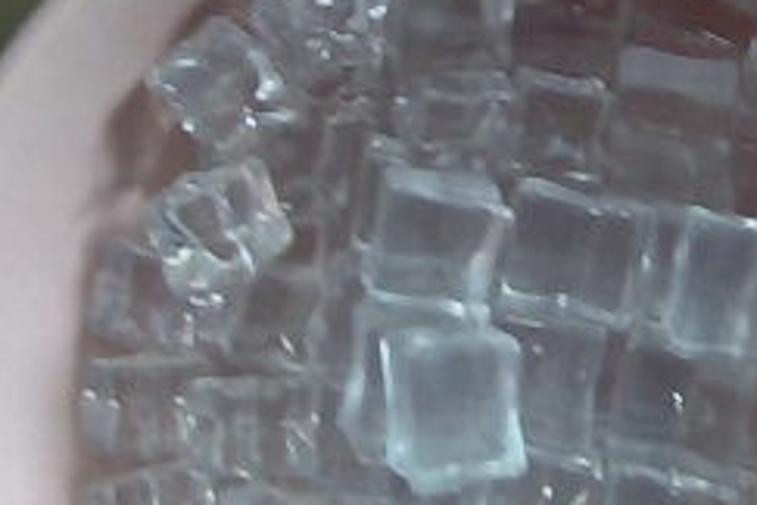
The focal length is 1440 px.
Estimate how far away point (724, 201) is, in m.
0.270
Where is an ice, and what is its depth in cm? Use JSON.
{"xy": [450, 375], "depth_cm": 26.6}
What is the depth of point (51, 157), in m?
0.245
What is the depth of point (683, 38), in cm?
26.9
